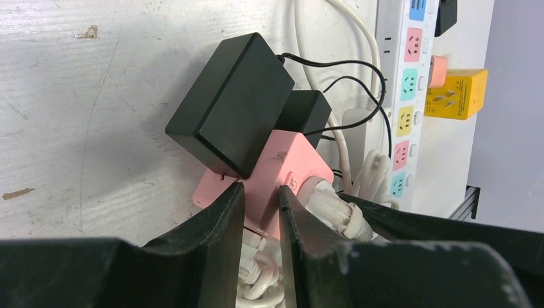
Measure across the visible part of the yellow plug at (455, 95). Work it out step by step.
True size ≈ 6.9 cm
Endpoints: (453, 119), (459, 69)
Apparent size = √((459 − 453)² + (119 − 69)²) = 50 px
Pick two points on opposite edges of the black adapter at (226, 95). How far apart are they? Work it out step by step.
True size ≈ 5.0 cm
Endpoints: (197, 77), (273, 126)
Apparent size = √((273 − 197)² + (126 − 77)²) = 90 px
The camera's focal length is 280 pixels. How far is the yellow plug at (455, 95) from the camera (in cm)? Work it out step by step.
Distance = focal length × true size ÷ apparent size = 280 × 6.9 ÷ 50 = 38.6 cm
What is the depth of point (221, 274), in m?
0.080
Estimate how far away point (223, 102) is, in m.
0.139
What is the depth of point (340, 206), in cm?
15.9
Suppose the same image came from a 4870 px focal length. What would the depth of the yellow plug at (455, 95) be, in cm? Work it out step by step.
Distance = focal length × true size ÷ apparent size = 4870 × 6.9 ÷ 50 = 672.1 cm
